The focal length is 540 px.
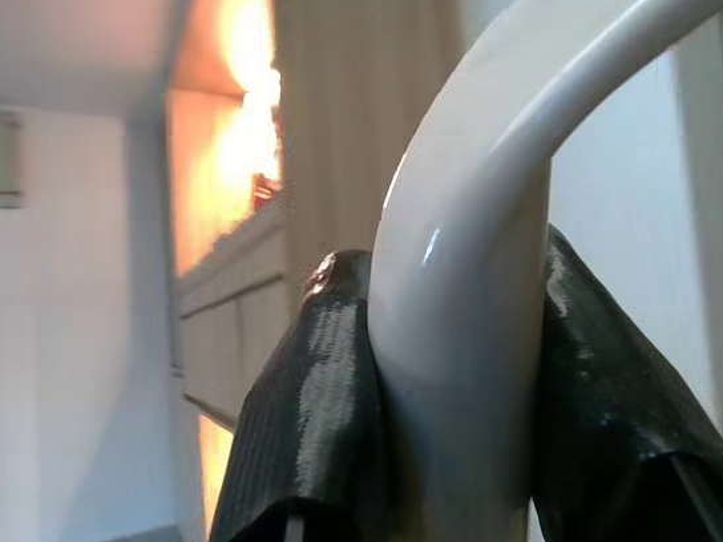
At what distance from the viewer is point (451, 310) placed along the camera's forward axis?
0.192 feet

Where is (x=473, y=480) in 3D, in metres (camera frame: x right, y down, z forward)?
(0.014, 0.026, 0.066)

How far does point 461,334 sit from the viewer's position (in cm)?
5.9

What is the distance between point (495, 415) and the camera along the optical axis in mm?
63

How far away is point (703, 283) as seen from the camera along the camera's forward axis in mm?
809

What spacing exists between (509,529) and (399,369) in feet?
0.092

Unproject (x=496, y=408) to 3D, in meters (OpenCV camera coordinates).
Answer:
(0.016, 0.016, 0.062)

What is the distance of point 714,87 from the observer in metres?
0.872

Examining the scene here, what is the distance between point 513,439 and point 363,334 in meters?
0.022

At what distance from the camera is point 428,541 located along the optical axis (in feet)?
0.232

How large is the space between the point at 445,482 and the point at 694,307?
2.992 ft

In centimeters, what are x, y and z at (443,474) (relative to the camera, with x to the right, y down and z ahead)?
(1.0, 2.5, 6.6)

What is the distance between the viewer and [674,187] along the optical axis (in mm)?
843

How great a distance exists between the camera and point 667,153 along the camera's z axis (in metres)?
0.852

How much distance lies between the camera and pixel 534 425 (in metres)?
0.064

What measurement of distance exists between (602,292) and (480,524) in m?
0.034
